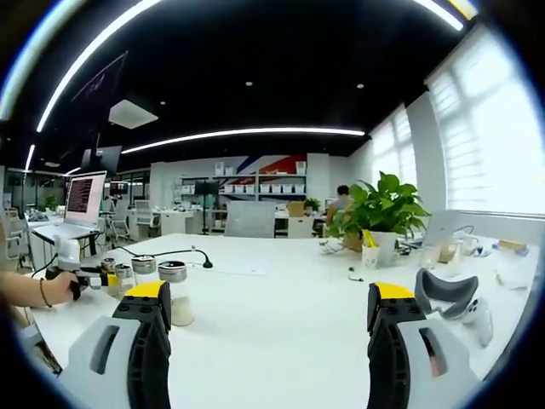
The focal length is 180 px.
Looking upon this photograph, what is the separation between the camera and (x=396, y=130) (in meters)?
2.53

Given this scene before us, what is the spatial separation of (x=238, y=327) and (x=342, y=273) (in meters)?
0.40

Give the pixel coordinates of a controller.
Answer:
[482, 322]

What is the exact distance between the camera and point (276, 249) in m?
0.91

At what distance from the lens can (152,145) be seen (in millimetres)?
3893

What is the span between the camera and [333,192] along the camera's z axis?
17.171 feet

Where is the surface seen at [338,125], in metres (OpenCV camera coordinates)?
(1.569, -1.817, 3.678)

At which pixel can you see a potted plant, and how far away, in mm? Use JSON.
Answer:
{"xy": [383, 209], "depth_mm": 545}

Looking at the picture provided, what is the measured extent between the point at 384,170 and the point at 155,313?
402.9 centimetres

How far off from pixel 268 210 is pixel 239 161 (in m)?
4.32

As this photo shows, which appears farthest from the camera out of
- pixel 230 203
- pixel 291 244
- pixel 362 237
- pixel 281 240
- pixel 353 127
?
pixel 353 127

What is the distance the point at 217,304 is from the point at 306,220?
107.59 inches

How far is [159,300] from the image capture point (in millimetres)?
81

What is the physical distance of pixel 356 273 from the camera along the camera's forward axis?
0.53 m

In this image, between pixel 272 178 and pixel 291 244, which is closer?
pixel 291 244

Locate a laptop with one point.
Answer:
[81,200]

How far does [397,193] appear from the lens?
1.869 feet

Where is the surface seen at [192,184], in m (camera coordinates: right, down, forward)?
(-2.523, -0.627, 5.354)

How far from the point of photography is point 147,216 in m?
3.14

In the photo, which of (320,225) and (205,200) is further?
(205,200)
